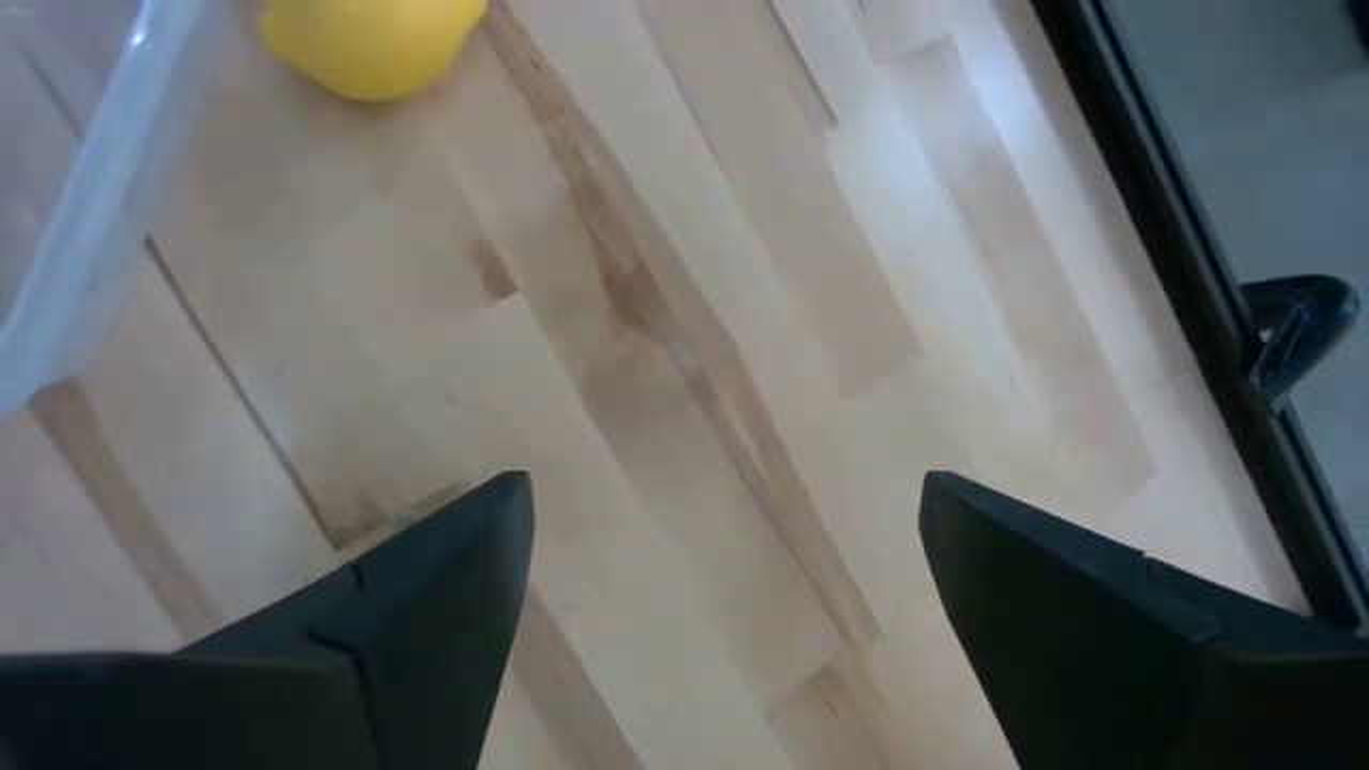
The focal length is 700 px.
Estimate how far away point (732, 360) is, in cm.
25.5
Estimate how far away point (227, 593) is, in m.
0.197
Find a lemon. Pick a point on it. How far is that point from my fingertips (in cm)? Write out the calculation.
Where the fingertips would meet: at (751, 504), depth: about 10.9 cm
Lemon: at (373, 45), depth: about 19.3 cm
Ahead = object depth - fingertip depth = 19.3 - 10.9 = 8.4 cm
Right of the fingertips: about -9.7 cm
Down from the fingertips: about -11.3 cm
Straight-line distance = sqrt(ahead^2 + right^2 + down^2) = sqrt(8.4^2 + (-9.7)^2 + (-11.3)^2) = 17.1 cm
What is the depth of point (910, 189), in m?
0.287
